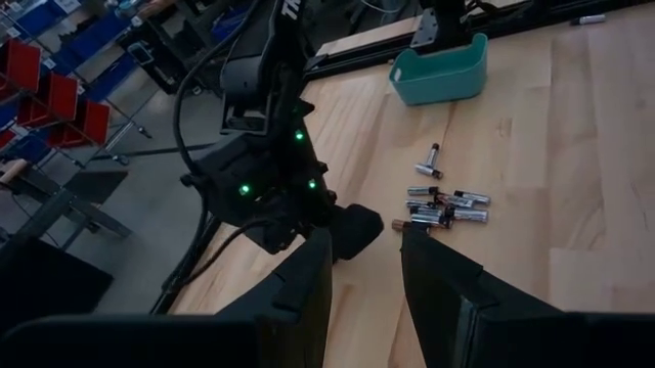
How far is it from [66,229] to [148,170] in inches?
34.25

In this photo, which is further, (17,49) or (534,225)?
(17,49)

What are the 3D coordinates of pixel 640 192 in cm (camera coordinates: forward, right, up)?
(33.3, 31.5, -0.6)

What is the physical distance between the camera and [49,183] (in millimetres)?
2270

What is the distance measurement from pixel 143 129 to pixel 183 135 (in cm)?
81.8

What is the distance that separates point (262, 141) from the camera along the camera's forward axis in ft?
0.999

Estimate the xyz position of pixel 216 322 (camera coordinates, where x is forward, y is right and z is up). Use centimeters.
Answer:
(3.6, -1.2, -1.5)

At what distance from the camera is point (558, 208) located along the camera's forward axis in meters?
0.361

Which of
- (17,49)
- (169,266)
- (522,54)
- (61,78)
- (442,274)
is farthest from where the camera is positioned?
(61,78)

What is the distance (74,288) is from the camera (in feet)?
6.802

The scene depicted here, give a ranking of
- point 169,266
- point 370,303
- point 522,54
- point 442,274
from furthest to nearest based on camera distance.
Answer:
point 169,266 → point 522,54 → point 370,303 → point 442,274

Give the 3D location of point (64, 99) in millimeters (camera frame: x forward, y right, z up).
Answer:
(3158, -2551, 843)

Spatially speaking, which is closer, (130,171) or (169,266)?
(169,266)

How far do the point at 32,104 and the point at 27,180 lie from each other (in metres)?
1.562

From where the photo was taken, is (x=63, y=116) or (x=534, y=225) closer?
(x=534, y=225)

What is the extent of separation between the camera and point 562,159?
1.290 feet

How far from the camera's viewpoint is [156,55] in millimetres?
3782

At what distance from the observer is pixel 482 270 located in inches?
2.85

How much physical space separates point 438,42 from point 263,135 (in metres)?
0.490

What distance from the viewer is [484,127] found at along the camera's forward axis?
19.01 inches

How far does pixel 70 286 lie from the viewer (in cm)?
206.0

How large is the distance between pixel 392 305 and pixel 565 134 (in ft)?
0.997

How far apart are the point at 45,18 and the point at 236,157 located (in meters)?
5.825
